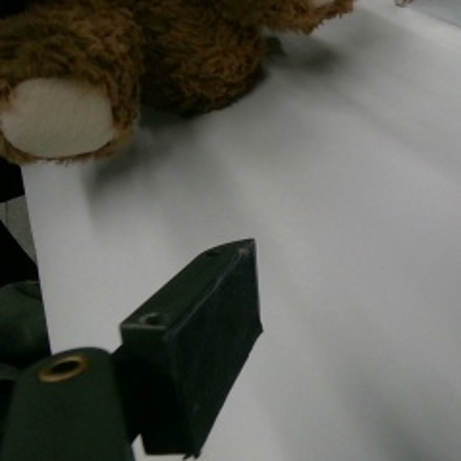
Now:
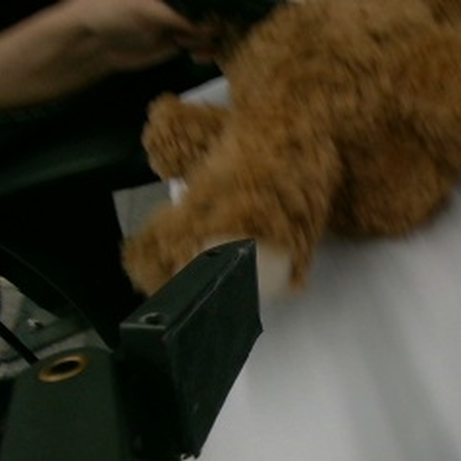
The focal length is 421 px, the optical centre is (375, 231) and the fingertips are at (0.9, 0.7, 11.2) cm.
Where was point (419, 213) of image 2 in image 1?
[236, 79]
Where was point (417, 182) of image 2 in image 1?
[222, 47]
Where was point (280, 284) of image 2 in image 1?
[95, 145]
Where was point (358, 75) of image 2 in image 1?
out of view
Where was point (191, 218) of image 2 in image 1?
out of view
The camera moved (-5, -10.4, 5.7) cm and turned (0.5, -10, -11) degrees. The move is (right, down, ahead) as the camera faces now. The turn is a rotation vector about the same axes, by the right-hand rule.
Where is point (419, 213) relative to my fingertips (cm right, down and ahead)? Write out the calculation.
In image 1: (236, 79)
Lens distortion: small
Without the rotation = (236, 79) rotated by (-0.5, 10, 11) degrees = (343, 72)
Disparity in y = 72 − 213 = -141 px
Pixels from centre = 72 − 231 = -159 px
Depth = (focal length × move down − pixels from centre × move ahead) / disparity = (421 × (-10.4) − (-159) × 5.7) / (-141) = (-4378.4 − (-906.3)) / (-141) = -3472.1 / (-141) = 24.6 cm
Right of the camera = (x − centre x) × depth / focal length = (419 − 375) × 24.6 / 421 = 2.6 cm
Down from the camera = (y − centre y) × depth / focal length = (213 − 231) × 24.6 / 421 = -1.1 cm
From the fingertips = (right, down, depth) − fingertips = (2.6, -1.1, 24.6) − (0.9, 0.7, 11.2) = (1.7, -1.8, 13.4) cm
Is that point where the fingertips would close? no
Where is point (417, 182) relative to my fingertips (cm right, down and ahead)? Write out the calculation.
In image 1: (222, 47)
Lens distortion: small
Without the rotation = (222, 47) rotated by (-0.5, 10, 11) degrees = (336, 41)
Disparity in y = 41 − 182 = -141 px
Pixels from centre = 41 − 231 = -190 px
Depth = (focal length × move down − pixels from centre × move ahead) / disparity = (421 × (-10.4) − (-190) × 5.7) / (-141) = (-4378.4 − (-1083)) / (-141) = -3295.4 / (-141) = 23.4 cm
Right of the camera = (x − centre x) × depth / focal length = (417 − 375) × 23.4 / 421 = 2.3 cm
Down from the camera = (y − centre y) × depth / focal length = (182 − 231) × 23.4 / 421 = -2.7 cm
From the fingertips = (right, down, depth) − fingertips = (2.3, -2.7, 23.4) − (0.9, 0.7, 11.2) = (1.4, -3.4, 12.2) cm
Is that point where the fingertips would close? no
